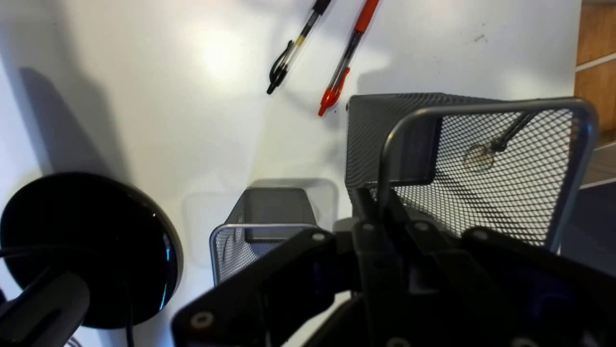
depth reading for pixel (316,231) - 12.2 centimetres.
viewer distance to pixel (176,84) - 35.6 centimetres.
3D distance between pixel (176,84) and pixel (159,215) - 14.5 centimetres.
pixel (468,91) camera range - 37.5 centimetres.
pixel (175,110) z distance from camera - 36.5 centimetres.
